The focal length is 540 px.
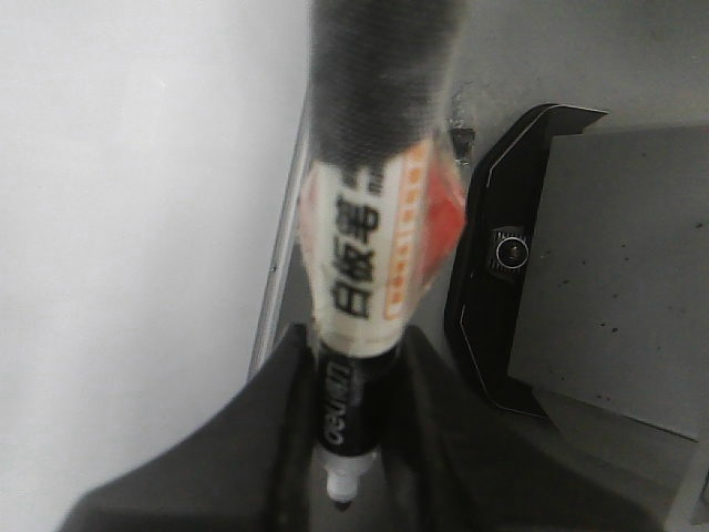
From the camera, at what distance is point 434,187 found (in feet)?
0.287

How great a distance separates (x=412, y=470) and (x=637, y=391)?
0.575 m

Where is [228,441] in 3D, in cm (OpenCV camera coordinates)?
(-1.7, 2.7, 7.5)

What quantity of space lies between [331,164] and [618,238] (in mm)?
649

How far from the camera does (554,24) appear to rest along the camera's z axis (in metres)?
1.051

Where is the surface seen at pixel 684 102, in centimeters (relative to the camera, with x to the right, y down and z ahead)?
(62.4, -26.4, 104.1)

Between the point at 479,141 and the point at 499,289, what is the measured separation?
312 mm

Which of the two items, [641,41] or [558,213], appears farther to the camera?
[641,41]

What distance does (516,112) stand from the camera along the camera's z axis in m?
1.050

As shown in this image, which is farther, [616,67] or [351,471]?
[616,67]

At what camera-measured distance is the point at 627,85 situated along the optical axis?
3.429 feet

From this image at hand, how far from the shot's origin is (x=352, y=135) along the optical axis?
7.1 cm

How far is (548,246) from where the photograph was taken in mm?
798

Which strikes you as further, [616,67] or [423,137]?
[616,67]

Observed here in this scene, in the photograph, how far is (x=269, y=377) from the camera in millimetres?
97

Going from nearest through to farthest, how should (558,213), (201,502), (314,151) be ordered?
(201,502) → (314,151) → (558,213)

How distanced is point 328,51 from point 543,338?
2.517 ft

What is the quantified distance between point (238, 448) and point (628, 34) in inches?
46.85

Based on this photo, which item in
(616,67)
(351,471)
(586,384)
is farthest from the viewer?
(616,67)

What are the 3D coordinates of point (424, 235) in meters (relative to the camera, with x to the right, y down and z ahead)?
(0.012, -0.001, 0.094)

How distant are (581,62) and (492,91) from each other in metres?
0.175

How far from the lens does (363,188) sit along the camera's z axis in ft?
0.248

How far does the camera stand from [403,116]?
0.228ft
